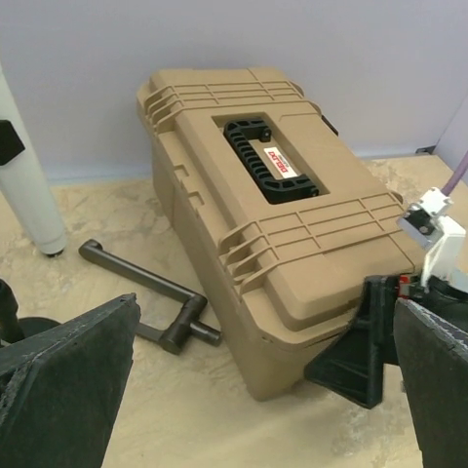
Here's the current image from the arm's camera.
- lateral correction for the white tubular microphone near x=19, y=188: left
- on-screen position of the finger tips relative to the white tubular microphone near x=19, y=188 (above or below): below
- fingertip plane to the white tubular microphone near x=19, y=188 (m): 0.155
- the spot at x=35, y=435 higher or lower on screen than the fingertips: lower
